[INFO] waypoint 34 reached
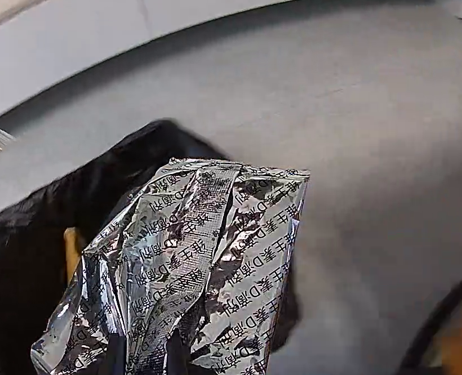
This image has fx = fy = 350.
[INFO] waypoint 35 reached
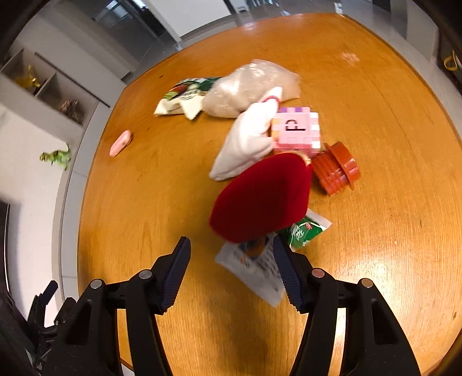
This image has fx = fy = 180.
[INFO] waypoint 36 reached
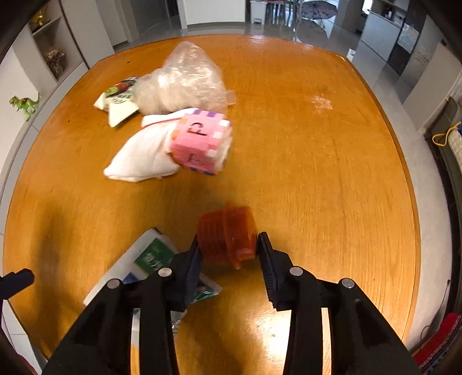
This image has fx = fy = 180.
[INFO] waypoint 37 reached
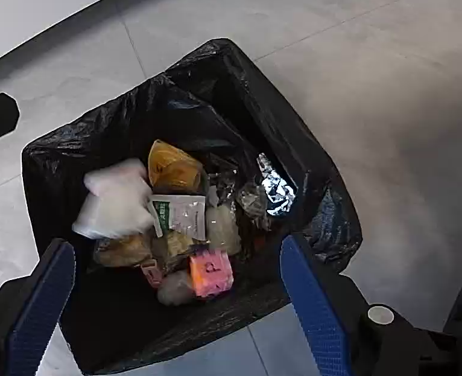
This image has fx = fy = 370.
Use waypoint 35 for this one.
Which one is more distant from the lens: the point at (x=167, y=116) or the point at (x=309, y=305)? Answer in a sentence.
The point at (x=167, y=116) is farther.
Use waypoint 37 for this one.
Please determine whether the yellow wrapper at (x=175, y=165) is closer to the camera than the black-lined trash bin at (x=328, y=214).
No
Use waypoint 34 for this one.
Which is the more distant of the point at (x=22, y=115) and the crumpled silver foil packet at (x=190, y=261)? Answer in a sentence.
The point at (x=22, y=115), it's more distant.
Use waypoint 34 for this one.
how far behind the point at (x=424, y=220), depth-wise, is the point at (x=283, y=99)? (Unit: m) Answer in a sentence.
The gap is 0.150 m.
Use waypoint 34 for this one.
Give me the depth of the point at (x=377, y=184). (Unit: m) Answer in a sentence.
I'd estimate 0.632 m.
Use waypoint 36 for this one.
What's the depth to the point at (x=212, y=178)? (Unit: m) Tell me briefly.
0.148 m from the camera.
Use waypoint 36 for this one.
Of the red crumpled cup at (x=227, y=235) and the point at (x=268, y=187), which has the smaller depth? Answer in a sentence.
The red crumpled cup at (x=227, y=235) is the nearer one.
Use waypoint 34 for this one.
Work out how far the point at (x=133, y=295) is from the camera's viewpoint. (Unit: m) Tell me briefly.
Close to 0.111 m.
